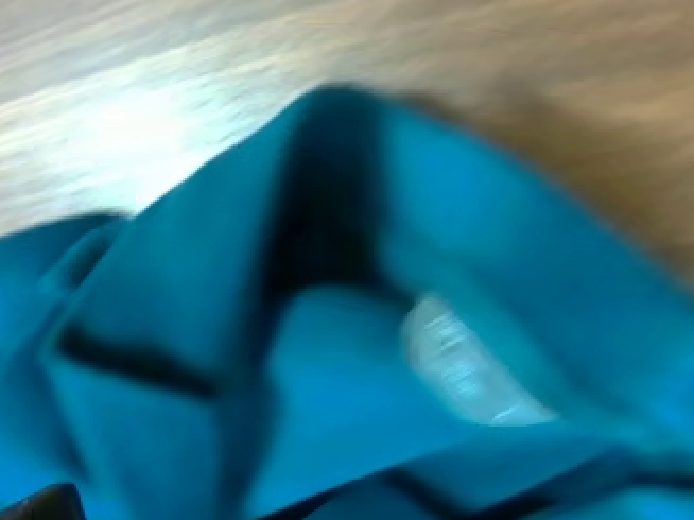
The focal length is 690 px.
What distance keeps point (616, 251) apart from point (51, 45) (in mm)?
249

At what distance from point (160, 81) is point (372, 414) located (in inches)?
6.76

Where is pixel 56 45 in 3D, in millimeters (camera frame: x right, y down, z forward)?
(-117, -88, 299)

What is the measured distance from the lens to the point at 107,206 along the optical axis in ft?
0.96

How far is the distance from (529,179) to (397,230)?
35 millimetres

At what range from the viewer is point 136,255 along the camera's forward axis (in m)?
0.18

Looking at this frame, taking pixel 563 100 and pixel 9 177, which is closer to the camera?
pixel 563 100

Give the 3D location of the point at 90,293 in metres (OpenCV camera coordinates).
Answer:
(-0.062, 0.008, 0.179)

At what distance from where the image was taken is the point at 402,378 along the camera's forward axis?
157 millimetres

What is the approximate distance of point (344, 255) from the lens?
0.604 feet

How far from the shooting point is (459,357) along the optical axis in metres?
0.15

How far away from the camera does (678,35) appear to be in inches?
7.13

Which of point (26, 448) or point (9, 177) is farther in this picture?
point (9, 177)

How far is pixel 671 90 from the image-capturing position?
183mm

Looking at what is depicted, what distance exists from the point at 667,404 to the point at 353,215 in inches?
3.54

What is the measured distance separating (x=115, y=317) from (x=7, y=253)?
0.204 feet

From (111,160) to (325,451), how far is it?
17.5cm

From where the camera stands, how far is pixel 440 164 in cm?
16.9

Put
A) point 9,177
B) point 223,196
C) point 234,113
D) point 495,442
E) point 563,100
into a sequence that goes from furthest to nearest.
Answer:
point 9,177 → point 234,113 → point 563,100 → point 223,196 → point 495,442

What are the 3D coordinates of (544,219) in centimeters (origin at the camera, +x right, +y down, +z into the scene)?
(4.7, -0.9, 15.8)

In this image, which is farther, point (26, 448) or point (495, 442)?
point (26, 448)

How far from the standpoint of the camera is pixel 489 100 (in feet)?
0.69

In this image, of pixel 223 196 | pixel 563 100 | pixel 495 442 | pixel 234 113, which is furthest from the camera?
pixel 234 113
